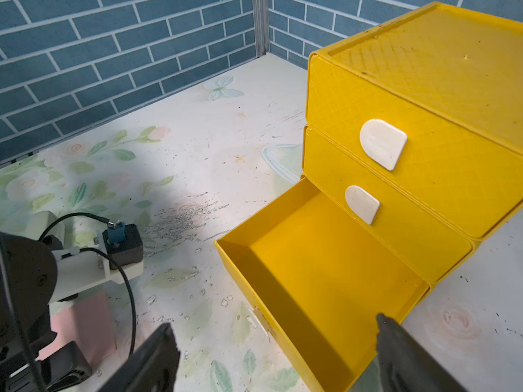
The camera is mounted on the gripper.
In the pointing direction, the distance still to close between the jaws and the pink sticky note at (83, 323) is 5.4 in.
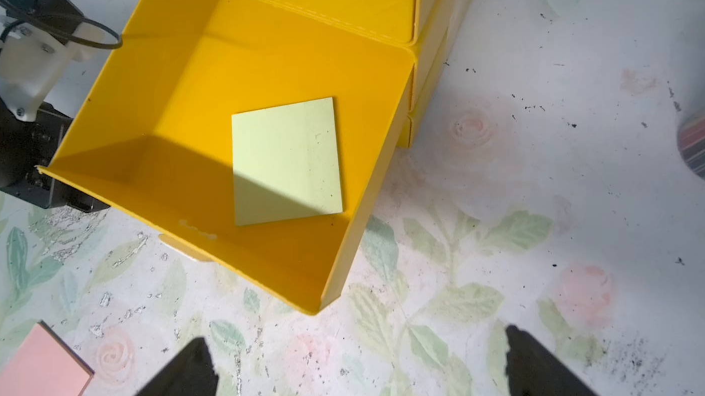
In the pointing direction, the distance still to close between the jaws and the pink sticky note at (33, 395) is 4.4 in.
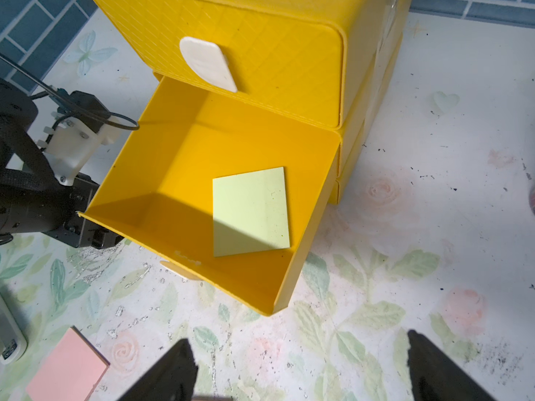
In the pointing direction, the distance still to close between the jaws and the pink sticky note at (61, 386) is 4.3 in.
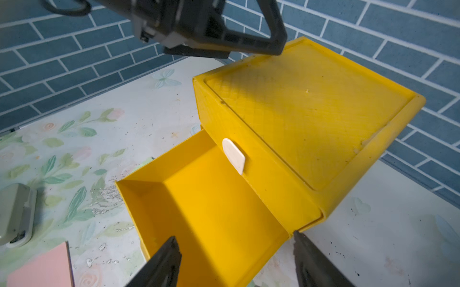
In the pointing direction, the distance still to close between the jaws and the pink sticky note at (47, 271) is 3.4 in.
